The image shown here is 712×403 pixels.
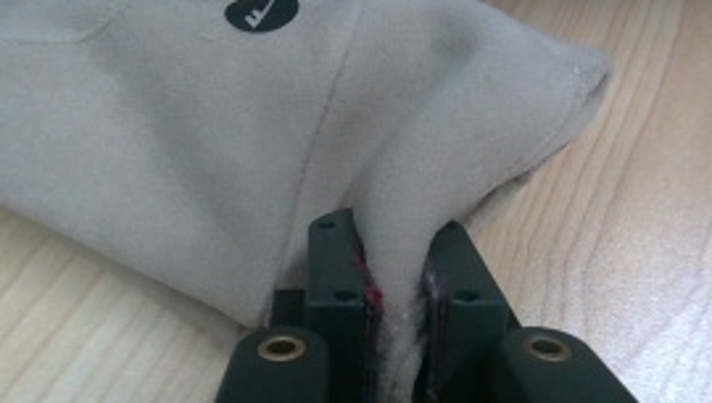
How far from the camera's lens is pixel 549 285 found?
0.411 feet

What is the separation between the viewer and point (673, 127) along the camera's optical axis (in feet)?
0.479

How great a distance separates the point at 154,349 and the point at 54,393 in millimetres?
23

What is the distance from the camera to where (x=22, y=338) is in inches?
4.84

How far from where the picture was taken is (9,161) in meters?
0.134

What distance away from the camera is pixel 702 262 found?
0.127 metres

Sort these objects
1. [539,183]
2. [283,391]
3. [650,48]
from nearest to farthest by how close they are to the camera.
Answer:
1. [283,391]
2. [539,183]
3. [650,48]

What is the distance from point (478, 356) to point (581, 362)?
1.3cm

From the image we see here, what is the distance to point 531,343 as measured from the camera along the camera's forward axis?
7.3 cm

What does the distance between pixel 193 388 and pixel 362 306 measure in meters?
0.058

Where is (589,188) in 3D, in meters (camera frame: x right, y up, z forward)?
(0.055, 0.003, 0.138)

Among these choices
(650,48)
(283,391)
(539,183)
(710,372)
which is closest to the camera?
(283,391)

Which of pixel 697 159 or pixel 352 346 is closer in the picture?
pixel 352 346

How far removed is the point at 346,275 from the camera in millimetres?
84

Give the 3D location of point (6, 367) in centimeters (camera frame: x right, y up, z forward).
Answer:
(-7.7, -3.7, 11.9)

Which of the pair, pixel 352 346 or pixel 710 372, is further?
pixel 710 372

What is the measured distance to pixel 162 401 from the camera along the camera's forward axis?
115 millimetres

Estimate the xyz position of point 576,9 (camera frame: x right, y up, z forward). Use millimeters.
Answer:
(62, 54, 169)

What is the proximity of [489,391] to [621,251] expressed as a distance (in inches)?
2.77

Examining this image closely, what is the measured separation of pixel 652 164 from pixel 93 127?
0.135m

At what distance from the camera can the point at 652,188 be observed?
0.137 metres

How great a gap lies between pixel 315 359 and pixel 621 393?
3.5 cm

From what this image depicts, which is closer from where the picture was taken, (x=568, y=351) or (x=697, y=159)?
(x=568, y=351)
